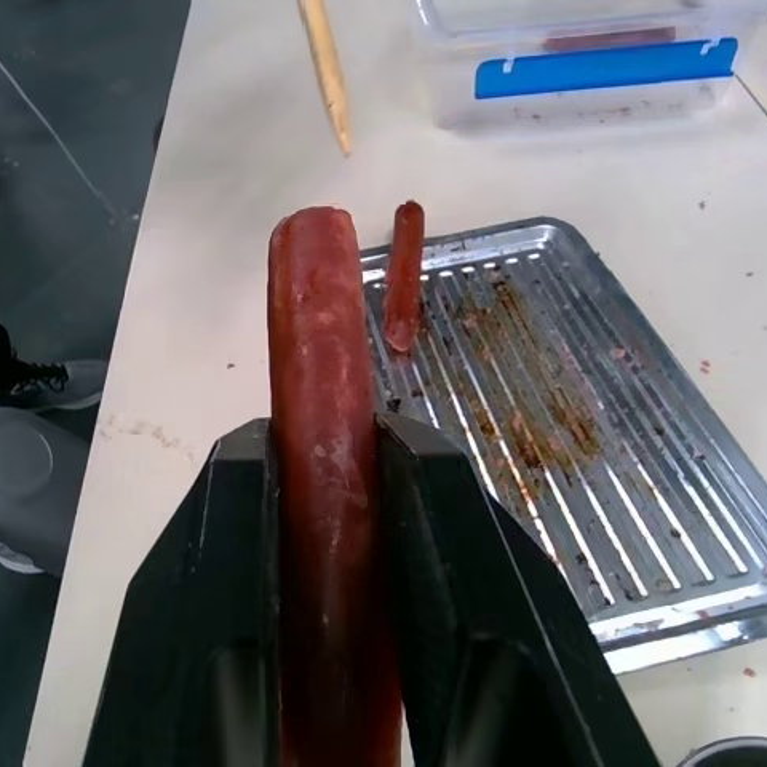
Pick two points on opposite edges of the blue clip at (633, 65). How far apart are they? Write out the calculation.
Actual span: about 15.2 cm
Opposite edges: (475, 81), (734, 56)
Apparent span = sqrt((734 - 475)^2 + (81 - 56)^2) = 260 px
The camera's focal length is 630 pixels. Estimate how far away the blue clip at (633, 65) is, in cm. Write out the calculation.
Distance from the camera = focal length * actual span / apparent span = 630 * 15.2 / 260 = 36.8 cm
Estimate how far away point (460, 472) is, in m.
0.077
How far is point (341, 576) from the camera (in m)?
0.079
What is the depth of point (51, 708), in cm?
22.6
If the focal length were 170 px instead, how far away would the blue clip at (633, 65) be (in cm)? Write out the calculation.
Distance from the camera = focal length * actual span / apparent span = 170 * 15.2 / 260 = 9.9 cm
